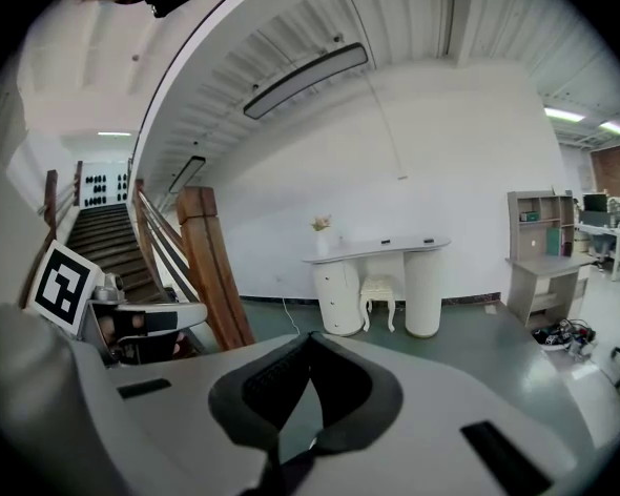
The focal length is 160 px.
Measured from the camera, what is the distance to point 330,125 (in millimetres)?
1438

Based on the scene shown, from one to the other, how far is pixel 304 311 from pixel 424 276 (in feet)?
4.605

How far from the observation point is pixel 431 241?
879 mm

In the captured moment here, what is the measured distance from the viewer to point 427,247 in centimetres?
82.3

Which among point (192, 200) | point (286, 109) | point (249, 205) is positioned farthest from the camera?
point (249, 205)

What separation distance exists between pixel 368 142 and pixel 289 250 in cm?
148.9

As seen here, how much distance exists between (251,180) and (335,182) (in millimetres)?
1251

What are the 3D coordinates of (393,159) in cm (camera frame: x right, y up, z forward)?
(75.1, 81.2, 123.8)

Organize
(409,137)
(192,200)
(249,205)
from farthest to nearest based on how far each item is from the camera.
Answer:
(249,205)
(409,137)
(192,200)

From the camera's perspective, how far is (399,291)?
4.669 feet

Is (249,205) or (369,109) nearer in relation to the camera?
(369,109)

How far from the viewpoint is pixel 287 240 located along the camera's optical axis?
198.7 cm

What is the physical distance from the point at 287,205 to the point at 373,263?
1185 mm

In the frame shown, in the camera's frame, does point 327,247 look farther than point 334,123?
No

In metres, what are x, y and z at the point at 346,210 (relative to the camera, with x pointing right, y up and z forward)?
(0.364, 0.378, 1.557)

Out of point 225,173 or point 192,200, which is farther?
point 225,173

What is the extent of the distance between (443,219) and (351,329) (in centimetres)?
125.8

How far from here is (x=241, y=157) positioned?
2124 mm

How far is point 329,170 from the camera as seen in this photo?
1553mm

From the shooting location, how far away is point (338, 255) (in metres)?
1.109

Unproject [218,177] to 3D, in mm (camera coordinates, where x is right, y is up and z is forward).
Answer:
(-1625, 1262, 2474)

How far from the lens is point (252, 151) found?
1997 millimetres

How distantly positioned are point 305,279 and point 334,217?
33.62 inches
